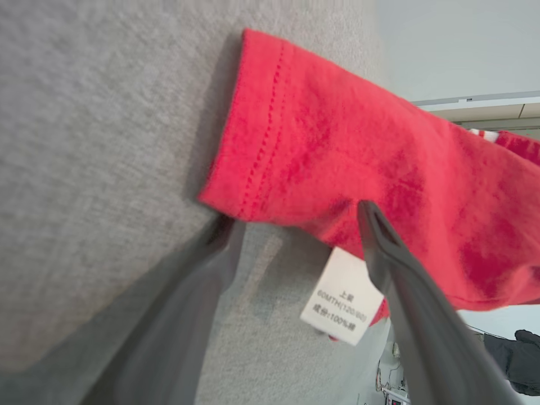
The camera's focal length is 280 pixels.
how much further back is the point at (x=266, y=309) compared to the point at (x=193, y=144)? Approximately 4.3 cm.
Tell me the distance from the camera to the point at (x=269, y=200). Approximately 8.8 cm.
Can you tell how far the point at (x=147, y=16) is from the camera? Approximately 5.9 cm.
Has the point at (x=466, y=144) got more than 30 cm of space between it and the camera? No.
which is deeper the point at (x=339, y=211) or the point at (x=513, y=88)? The point at (x=513, y=88).
